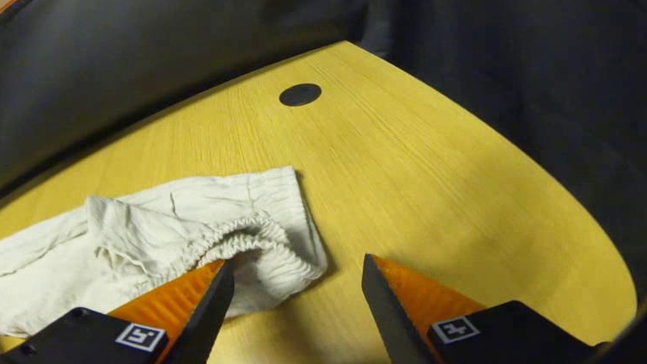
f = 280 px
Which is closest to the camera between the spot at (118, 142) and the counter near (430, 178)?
The counter near (430, 178).

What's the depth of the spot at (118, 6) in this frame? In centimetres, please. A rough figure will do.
21 cm.

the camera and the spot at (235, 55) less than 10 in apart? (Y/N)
N.

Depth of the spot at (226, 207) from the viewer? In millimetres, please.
221 mm.

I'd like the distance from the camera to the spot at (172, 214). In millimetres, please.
223 mm.

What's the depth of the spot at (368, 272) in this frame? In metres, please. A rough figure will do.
0.15 m.

